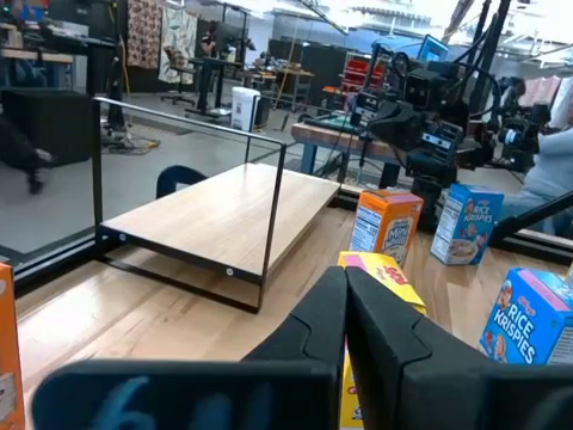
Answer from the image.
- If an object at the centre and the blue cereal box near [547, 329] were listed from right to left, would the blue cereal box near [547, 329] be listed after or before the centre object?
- before
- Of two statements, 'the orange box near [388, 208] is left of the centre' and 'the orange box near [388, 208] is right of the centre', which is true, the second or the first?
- the second
